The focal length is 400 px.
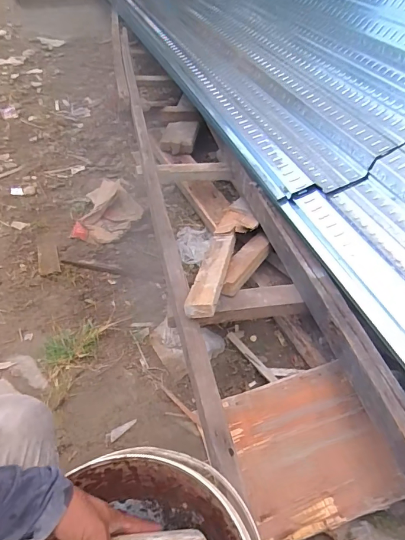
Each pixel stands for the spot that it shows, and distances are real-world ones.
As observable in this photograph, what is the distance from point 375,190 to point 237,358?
0.56m

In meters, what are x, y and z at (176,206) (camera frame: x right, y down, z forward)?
(-0.094, -0.232, 1.475)

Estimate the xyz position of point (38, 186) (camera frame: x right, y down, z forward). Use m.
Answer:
(-0.625, -0.315, 1.548)

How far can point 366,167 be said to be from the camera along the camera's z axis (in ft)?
3.56

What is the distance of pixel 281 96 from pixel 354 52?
0.31 metres

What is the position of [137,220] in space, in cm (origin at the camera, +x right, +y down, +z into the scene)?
(-22.0, -16.9, 137.1)

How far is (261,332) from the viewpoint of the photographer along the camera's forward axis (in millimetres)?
1071

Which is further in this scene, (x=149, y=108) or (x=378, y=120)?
(x=149, y=108)

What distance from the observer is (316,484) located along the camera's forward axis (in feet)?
2.50

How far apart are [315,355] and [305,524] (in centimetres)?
36.2

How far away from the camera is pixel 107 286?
3.896ft

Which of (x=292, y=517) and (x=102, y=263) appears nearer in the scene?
(x=292, y=517)

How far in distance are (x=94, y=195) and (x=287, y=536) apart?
1193mm

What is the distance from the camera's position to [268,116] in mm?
1376

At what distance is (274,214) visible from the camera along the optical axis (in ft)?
3.53

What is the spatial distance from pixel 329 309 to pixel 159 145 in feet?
3.45

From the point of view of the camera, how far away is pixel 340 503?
0.73m

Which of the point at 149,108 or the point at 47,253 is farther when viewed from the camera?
the point at 149,108

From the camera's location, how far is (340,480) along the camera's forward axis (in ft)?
2.48

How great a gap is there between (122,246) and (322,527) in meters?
0.93

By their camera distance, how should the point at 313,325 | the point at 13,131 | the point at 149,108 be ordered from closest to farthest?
1. the point at 313,325
2. the point at 149,108
3. the point at 13,131

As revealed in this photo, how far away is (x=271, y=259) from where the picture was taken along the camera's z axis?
114.2 centimetres

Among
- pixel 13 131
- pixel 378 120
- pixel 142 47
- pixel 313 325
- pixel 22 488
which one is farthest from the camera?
pixel 142 47
